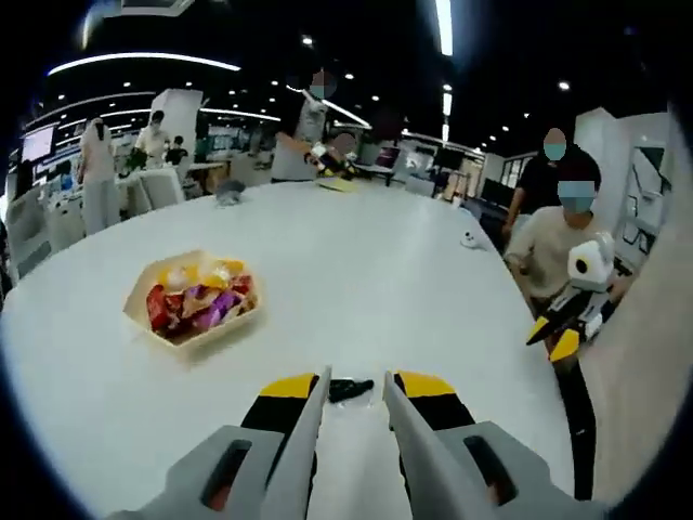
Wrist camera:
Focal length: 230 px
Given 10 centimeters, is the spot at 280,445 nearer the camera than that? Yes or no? Yes.
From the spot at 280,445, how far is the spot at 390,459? 21 centimeters.
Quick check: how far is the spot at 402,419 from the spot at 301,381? 5 centimeters.
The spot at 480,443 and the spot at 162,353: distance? 31 centimeters.
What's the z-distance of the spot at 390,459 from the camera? 18 centimeters.
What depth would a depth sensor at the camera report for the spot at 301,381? 9 centimeters.
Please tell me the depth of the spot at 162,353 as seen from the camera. 19 centimeters.
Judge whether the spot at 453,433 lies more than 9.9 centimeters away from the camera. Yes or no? No.
